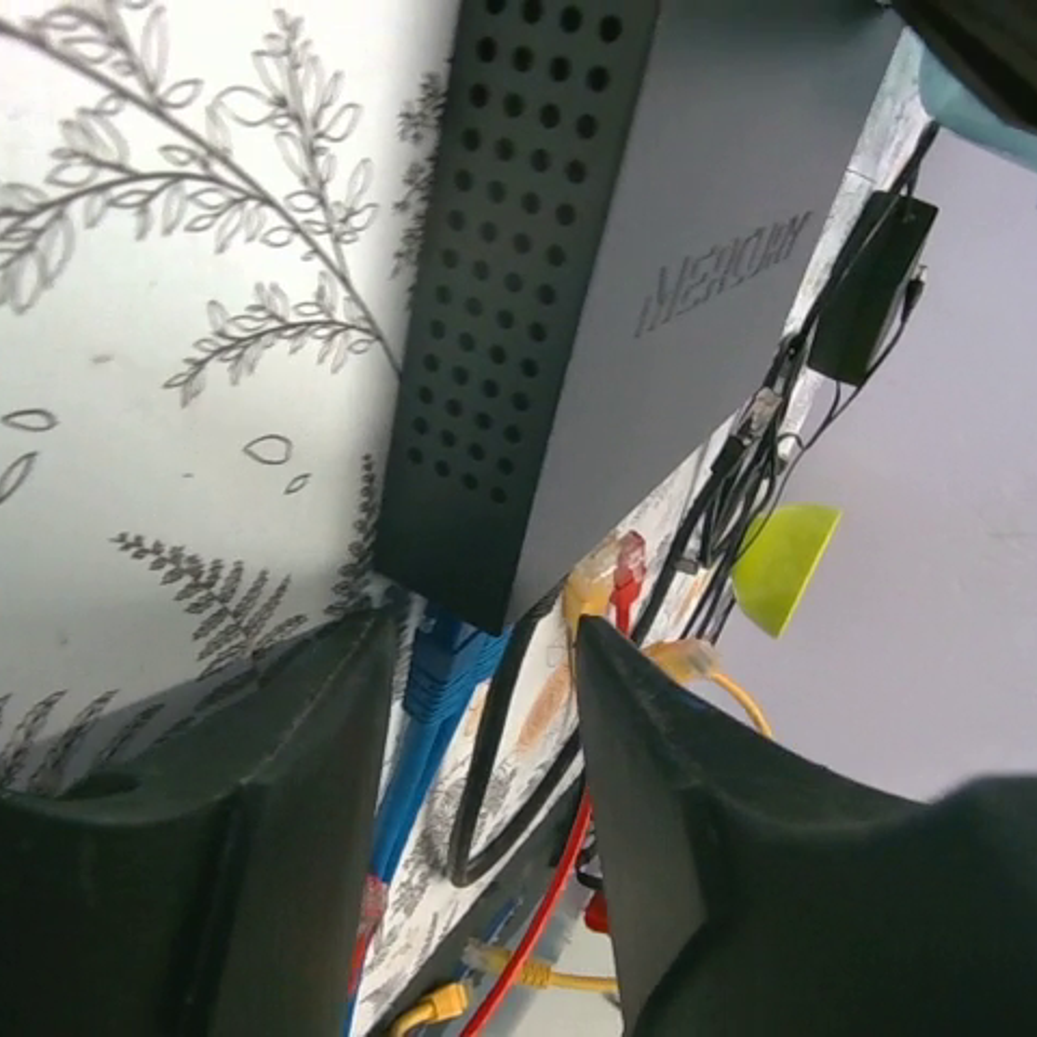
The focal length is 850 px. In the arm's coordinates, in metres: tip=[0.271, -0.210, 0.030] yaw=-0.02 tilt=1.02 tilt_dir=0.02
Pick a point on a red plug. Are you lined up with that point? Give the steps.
Red plug: at (629, 573)
Spot straight below the gripper: (464, 621)
Offset right in the picture ≈ 0.098 m
Offset up in the picture ≈ -0.091 m (measured parallel to the ground, though from here the point appears above the landing spot)
Picture right, in the arm's axes = (cos(yaw), sin(yaw)) = (cos(-0.02), sin(-0.02)) = (1.000, -0.020)
Picture up, in the arm's axes = (-sin(yaw), cos(yaw)) = (0.020, 1.000)
Move = offset right * picture right + offset up * picture up = 0.098 * (1.000, -0.020) + (-0.091) * (0.020, 1.000) = (0.096, -0.093) m
Goal = tip + move = (0.271, -0.210) + (0.096, -0.093) = (0.367, -0.303) m
Length of the move = sqrt(0.096^2 + (-0.093)^2) = 0.134 m
Lined up (within 0.02 m)? 0.134 >= 0.02, so no
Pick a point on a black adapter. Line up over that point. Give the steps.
Black adapter: at (876, 297)
Spot straight below the gripper: (464, 621)
Offset right in the picture ≈ 0.385 m
Offset up in the picture ≈ -0.139 m (measured parallel to the ground, though from here the point appears above the landing spot)
Picture right, in the arm's axes = (cos(yaw), sin(yaw)) = (cos(-0.02), sin(-0.02)) = (1.000, -0.020)
Picture up, in the arm's axes = (-sin(yaw), cos(yaw)) = (0.020, 1.000)
Move = offset right * picture right + offset up * picture up = 0.385 * (1.000, -0.020) + (-0.139) * (0.020, 1.000) = (0.382, -0.147) m
Goal = tip + move = (0.271, -0.210) + (0.382, -0.147) = (0.653, -0.357) m
Length of the move = sqrt(0.382^2 + (-0.147)^2) = 0.409 m
Lined up before moving (within 0.02 m)? 0.409 >= 0.02, so no
